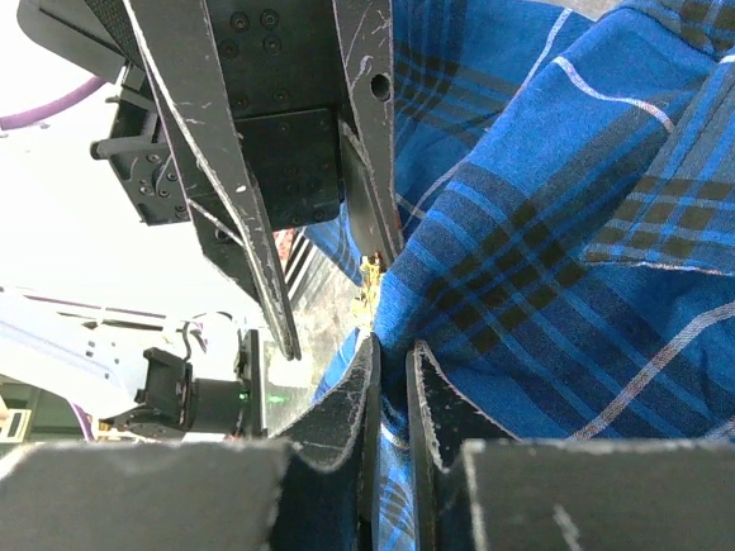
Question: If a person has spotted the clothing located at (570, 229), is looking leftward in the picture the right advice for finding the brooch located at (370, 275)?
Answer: yes

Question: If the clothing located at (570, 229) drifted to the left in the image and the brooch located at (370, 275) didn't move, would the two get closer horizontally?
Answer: yes

